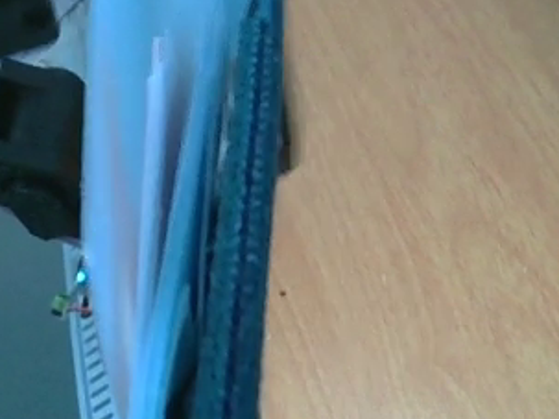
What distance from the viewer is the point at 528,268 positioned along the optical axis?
357 mm

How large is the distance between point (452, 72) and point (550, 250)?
12.6 cm

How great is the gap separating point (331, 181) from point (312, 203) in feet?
0.056

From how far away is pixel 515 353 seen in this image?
341mm

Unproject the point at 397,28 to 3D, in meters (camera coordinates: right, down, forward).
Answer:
(0.070, -0.109, 0.471)

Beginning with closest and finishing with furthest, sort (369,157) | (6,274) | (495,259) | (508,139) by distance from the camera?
(495,259), (508,139), (369,157), (6,274)

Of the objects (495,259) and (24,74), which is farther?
(24,74)

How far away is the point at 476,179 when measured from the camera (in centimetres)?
39.3

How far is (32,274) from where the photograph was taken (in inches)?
22.80

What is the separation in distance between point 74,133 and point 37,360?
20.2 cm

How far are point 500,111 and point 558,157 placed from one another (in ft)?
0.143

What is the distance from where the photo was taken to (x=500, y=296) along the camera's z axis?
35.8 cm

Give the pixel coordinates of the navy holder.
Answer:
[227, 314]

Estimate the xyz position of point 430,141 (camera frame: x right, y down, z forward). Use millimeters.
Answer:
(81, -36, 420)

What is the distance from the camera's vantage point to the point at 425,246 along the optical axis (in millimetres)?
392

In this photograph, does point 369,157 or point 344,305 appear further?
point 369,157

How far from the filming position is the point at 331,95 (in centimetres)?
47.8

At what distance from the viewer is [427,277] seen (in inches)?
15.09
